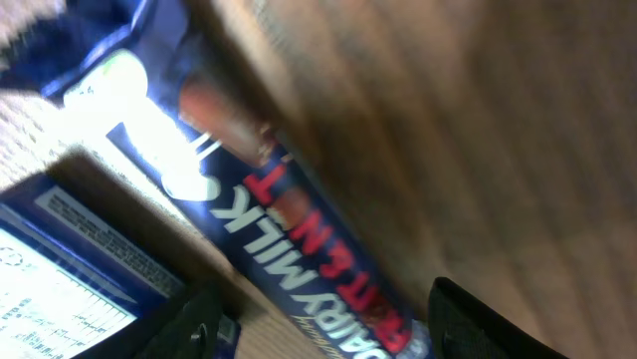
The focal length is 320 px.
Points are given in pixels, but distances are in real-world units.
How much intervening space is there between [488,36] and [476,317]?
0.062 m

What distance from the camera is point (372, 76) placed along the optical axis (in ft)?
0.253

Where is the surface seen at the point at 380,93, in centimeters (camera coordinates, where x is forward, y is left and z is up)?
(7.9, -1.5, 2.1)

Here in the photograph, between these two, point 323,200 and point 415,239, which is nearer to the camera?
point 323,200

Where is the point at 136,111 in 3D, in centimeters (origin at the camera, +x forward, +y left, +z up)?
(6.3, 3.6, 1.3)

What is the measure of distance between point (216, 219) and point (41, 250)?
4.2 centimetres

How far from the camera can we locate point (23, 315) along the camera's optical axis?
0.266ft

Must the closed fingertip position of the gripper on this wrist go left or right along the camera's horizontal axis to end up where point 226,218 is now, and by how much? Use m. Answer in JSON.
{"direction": "left", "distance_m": 0.020}

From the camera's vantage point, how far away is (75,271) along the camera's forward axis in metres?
0.077

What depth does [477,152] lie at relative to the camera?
3.38 inches

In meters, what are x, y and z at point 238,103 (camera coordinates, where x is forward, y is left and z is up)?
(0.067, 0.017, 0.016)

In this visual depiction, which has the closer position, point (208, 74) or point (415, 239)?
point (208, 74)

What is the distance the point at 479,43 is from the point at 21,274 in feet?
0.390

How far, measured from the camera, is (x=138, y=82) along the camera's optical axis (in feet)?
0.199

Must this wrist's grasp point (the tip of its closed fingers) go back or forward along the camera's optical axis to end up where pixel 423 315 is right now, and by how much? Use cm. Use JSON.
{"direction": "forward", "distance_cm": 1.9}

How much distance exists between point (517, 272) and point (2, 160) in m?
0.156

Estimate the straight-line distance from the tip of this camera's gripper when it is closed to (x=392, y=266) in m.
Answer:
0.027

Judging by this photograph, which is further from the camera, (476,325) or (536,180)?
(536,180)

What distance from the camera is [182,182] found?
0.068 meters

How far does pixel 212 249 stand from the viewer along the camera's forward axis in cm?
10.1

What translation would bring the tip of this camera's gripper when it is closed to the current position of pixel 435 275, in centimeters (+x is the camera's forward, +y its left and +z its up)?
(1.1, -3.9, 0.2)

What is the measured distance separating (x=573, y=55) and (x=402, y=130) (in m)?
0.042

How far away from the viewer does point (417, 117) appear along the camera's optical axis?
82 millimetres

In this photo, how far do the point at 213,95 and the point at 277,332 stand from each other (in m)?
0.091

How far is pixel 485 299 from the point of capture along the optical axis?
11.2cm
